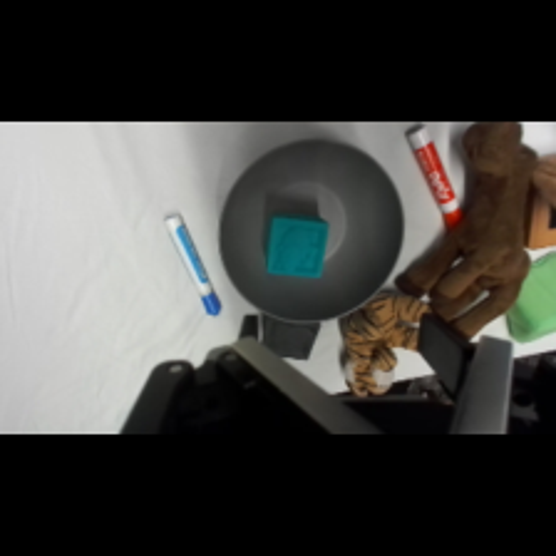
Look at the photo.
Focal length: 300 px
Find the depth of the blue cube. I need it in centimeters. No need to be exact.
=> about 30 centimeters
Tell me the width of the blue cube in the real world. I need it in centimeters. No need to be exact.
=> about 5 centimeters
